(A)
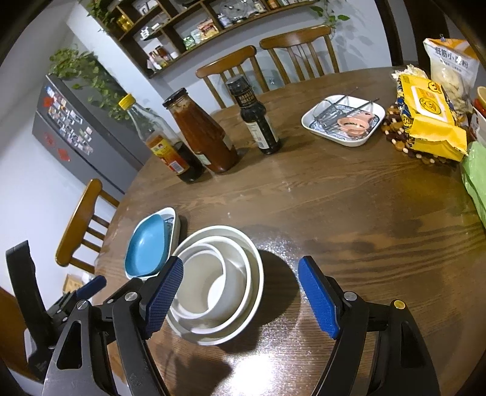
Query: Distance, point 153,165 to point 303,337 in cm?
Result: 69.2
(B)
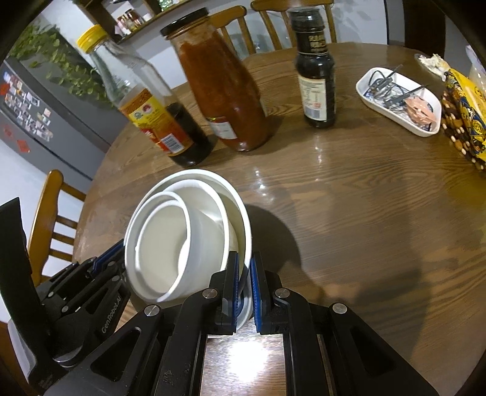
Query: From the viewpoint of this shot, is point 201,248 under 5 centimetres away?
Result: No.
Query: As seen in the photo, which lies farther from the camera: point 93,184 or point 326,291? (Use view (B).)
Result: point 93,184
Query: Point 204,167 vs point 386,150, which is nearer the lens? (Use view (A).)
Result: point 386,150
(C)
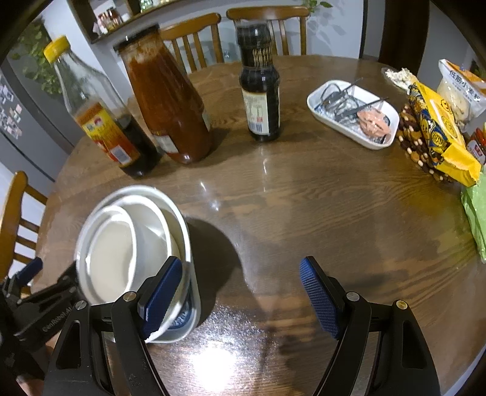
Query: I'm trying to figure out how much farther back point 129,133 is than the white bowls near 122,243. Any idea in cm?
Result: 5.8
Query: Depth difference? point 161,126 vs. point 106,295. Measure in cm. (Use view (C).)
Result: 6.2
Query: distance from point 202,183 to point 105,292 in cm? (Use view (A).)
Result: 40.0
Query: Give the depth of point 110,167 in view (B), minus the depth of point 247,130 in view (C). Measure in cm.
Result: 14.8
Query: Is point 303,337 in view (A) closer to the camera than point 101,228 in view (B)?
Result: Yes.
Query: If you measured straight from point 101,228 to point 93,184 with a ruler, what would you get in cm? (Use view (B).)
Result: 20.2
